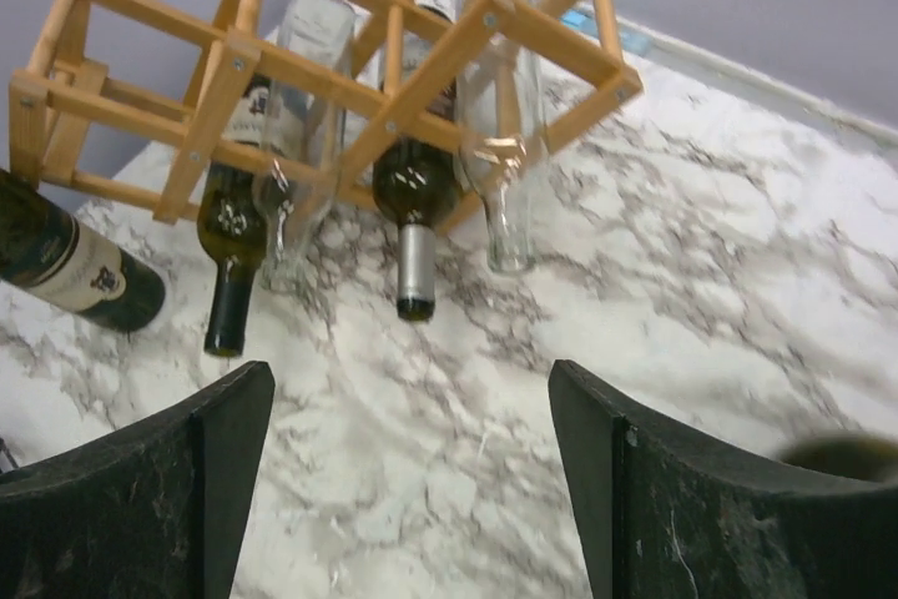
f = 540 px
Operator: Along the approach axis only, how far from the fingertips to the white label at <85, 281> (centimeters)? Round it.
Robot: 23 centimeters
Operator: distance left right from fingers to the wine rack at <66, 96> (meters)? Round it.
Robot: 0.24 meters to the left
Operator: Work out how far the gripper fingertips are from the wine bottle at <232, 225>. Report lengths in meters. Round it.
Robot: 0.34 meters
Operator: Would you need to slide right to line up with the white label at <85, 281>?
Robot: nope
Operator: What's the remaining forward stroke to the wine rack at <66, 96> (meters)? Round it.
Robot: 0.26 meters
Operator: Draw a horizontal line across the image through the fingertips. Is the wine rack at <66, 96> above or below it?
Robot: above
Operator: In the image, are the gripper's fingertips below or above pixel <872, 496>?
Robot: above
